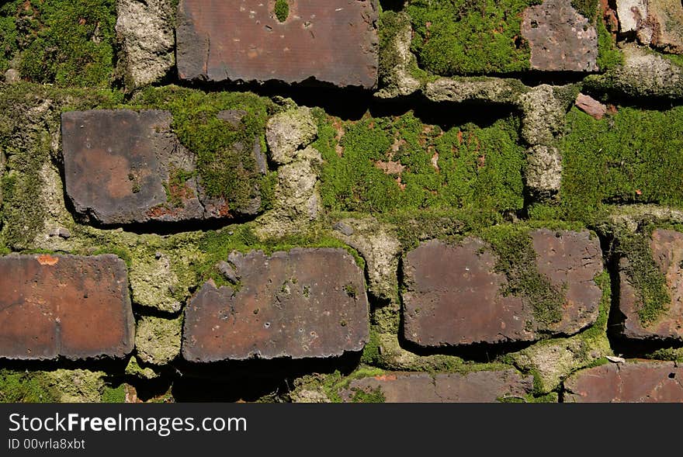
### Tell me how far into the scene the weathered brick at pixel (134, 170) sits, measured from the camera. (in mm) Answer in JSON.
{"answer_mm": 499}

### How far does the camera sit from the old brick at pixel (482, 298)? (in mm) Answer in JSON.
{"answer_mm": 528}

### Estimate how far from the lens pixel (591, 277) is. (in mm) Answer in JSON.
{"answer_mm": 539}

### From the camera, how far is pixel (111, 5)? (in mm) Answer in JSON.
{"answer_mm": 524}

